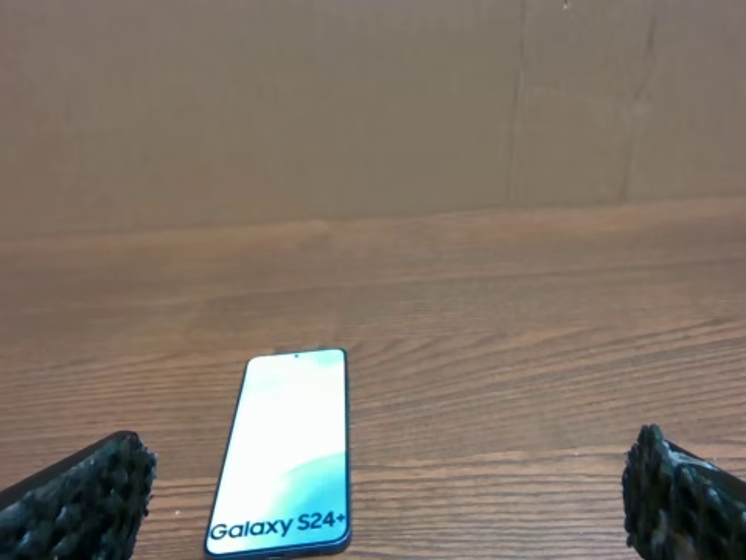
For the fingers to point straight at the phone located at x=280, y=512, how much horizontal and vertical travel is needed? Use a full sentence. The alignment correction needed for the phone located at x=280, y=512 in the gripper frame is 6.0 centimeters to the left and 15.7 centimeters down.
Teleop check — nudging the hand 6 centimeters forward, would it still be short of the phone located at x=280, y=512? Yes
